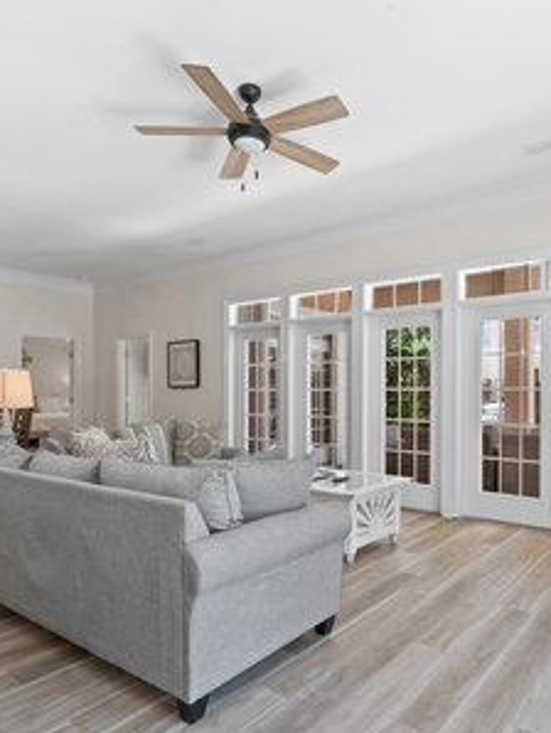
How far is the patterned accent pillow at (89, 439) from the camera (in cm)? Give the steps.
Edges: (66, 441), (111, 441)
Physical size ≈ 34.4 cm
Apparent size = 111 − 66 = 45 px
Focal length ≈ 530 px
Distance = focal length × physical size / apparent size = 530 × 34.4 / 45 = 405.2 cm
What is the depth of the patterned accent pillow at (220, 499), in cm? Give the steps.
Edges: (220, 469), (220, 530)
Physical size ≈ 23.6 cm
Apparent size = 530 − 469 = 61 px
Distance = focal length × physical size / apparent size = 530 × 23.6 / 61 = 205.0 cm
